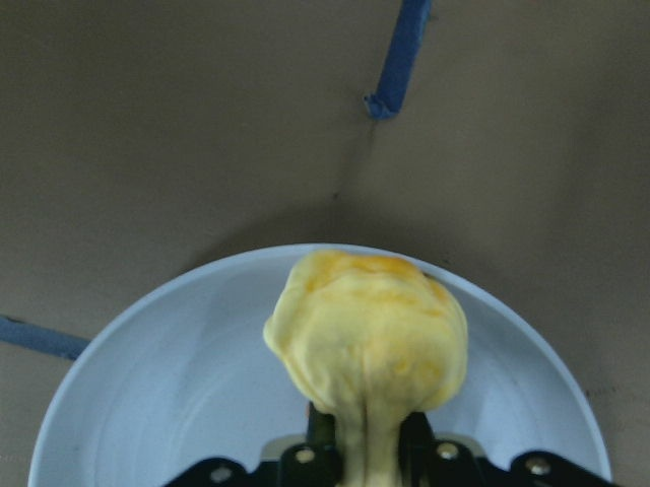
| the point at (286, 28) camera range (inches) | 6.5 |
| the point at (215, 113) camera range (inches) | 6.7 |
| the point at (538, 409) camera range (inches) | 7.1 |
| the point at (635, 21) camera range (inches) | 6.4 |
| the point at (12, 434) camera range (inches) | 7.5 |
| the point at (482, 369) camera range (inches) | 7.1 |
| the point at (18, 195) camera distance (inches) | 7.0 |
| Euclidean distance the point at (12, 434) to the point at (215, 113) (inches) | 6.1 |
